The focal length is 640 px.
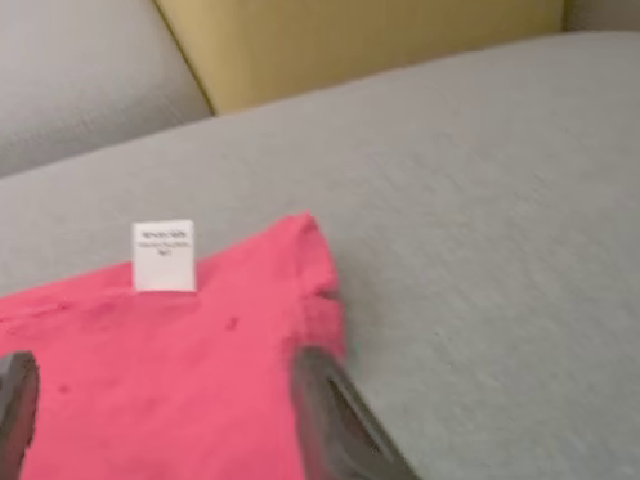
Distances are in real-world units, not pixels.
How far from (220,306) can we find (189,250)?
34 mm

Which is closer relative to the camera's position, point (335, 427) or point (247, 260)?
point (335, 427)

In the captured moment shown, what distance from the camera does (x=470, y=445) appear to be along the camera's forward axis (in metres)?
0.207

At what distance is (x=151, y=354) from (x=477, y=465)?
11.7 cm

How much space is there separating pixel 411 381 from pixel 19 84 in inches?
21.92

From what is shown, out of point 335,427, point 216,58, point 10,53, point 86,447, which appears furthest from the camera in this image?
point 10,53

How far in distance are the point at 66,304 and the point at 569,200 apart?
0.220 m

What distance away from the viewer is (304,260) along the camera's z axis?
249 mm

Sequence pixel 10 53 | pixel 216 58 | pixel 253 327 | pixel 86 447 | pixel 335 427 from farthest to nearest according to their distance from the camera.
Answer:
pixel 10 53
pixel 216 58
pixel 253 327
pixel 86 447
pixel 335 427

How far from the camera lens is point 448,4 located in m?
0.592

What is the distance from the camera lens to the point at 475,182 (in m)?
0.326

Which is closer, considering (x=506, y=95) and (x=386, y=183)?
(x=386, y=183)

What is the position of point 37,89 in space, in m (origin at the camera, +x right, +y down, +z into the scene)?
(-0.278, -0.154, 0.611)

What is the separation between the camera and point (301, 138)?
1.278ft

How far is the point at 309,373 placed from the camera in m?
0.104

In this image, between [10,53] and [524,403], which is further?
[10,53]

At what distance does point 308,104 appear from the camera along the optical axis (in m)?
0.440

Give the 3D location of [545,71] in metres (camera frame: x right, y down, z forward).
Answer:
(0.130, -0.099, 0.438)

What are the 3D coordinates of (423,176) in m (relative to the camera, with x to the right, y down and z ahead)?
(0.047, -0.029, 0.335)

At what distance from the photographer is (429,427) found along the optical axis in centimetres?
21.2

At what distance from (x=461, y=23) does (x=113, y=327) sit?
461mm

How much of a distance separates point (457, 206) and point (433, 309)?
0.071 meters

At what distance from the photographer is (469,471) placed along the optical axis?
0.200 m
